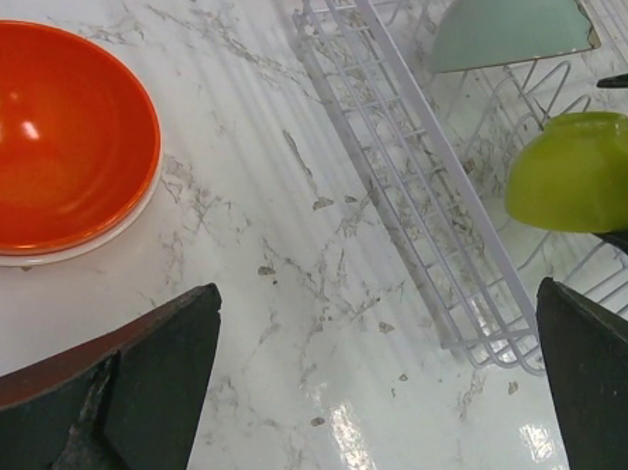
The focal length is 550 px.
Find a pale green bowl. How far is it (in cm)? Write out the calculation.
Location: (513, 14)
Endpoints: (440, 24), (577, 0)
Size in the image = sqrt((577 - 440)^2 + (24 - 0)^2) = 139 px
Physical size: about 8.9 cm
Distance from the camera = focal length * physical size / size in the image = 550 * 8.9 / 139 = 35.2 cm
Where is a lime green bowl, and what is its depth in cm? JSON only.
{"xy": [592, 175], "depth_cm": 33.3}
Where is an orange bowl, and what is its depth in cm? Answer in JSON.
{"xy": [44, 137], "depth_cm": 28.5}
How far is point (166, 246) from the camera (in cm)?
31.7
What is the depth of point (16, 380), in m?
0.09
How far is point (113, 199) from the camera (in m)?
0.28
